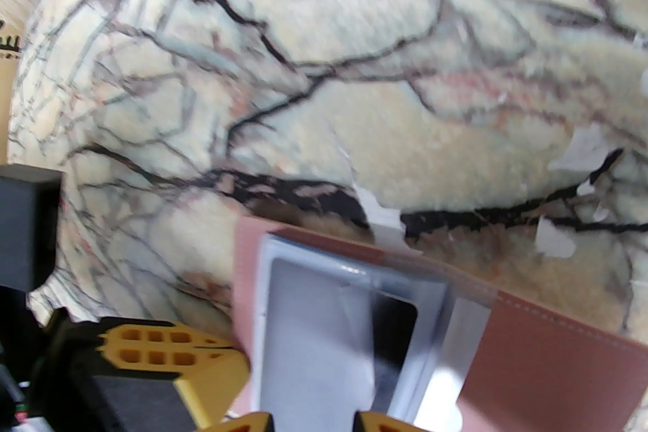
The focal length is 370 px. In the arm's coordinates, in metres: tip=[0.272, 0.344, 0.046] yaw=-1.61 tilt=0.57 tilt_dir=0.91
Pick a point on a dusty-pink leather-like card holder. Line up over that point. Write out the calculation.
Dusty-pink leather-like card holder: at (554, 387)
Going straight down, the gripper lands at: (366, 351)
Offset right in the image: about 0.066 m
Offset up in the image: about -0.006 m
Image right, in the arm's axes = (cos(yaw), sin(yaw)) = (cos(-1.61), sin(-1.61)) = (-0.039, -0.999)
Image up, in the arm's axes = (-sin(yaw), cos(yaw)) = (0.999, -0.039)
Move = offset right * image right + offset up * image up = 0.066 * (-0.039, -0.999) + (-0.006) * (0.999, -0.039) = (-0.009, -0.066) m
New position = tip + move = (0.272, 0.344) + (-0.009, -0.066) = (0.263, 0.278) m
Length of the move = sqrt((-0.009)^2 + (-0.066)^2) = 0.067 m
Lined up already (within 0.02 m)? 0.067 >= 0.02, so no
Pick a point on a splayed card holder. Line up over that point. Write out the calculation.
Splayed card holder: at (342, 326)
Going straight down, the gripper lands at: (366, 351)
Offset right in the image: about -0.009 m
Offset up in the image: about 0.008 m
Image right, in the arm's axes = (cos(yaw), sin(yaw)) = (cos(-1.61), sin(-1.61)) = (-0.039, -0.999)
Image up, in the arm's axes = (-sin(yaw), cos(yaw)) = (0.999, -0.039)
Move = offset right * image right + offset up * image up = -0.009 * (-0.039, -0.999) + 0.008 * (0.999, -0.039) = (0.008, 0.009) m
New position = tip + move = (0.272, 0.344) + (0.008, 0.009) = (0.280, 0.353) m
Length of the move = sqrt(0.008^2 + 0.009^2) = 0.012 m
Lined up already (within 0.02 m)? 0.012 < 0.02, so yes
